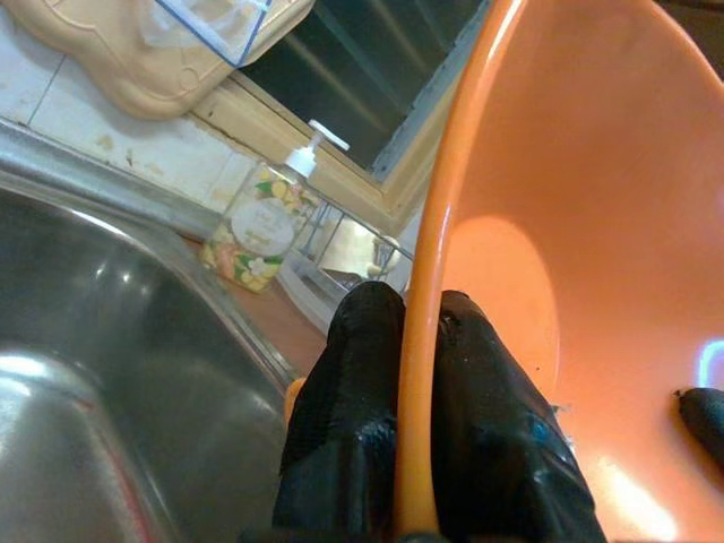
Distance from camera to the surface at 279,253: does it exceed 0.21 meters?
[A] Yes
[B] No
[A]
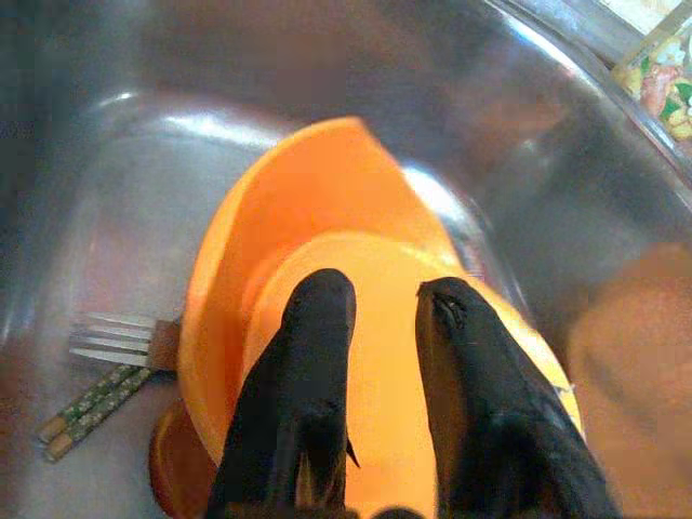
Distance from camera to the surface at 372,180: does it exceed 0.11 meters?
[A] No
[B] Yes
[B]
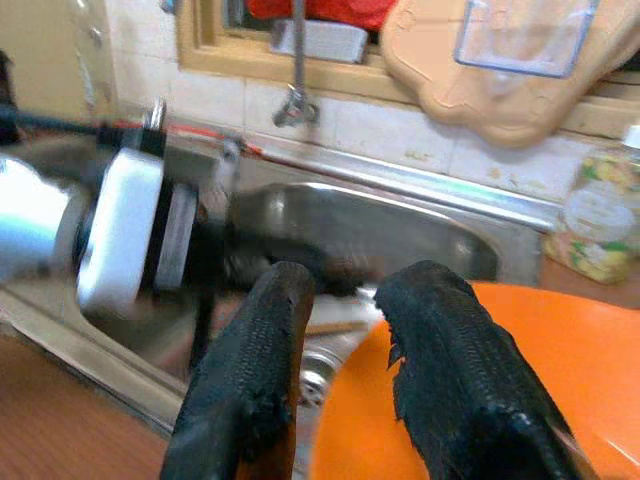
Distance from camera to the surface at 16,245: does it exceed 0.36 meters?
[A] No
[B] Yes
[A]
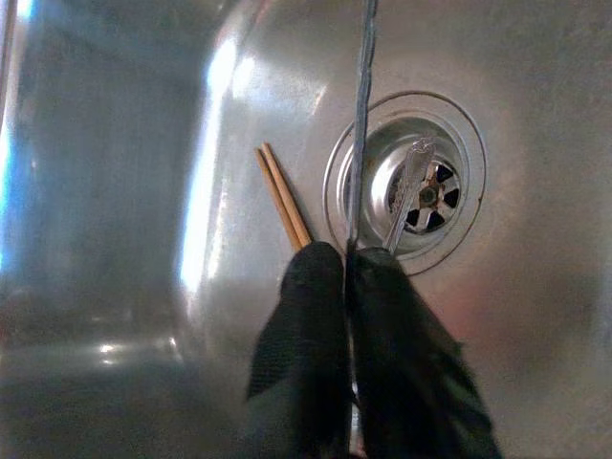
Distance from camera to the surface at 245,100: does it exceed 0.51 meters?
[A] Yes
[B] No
[B]
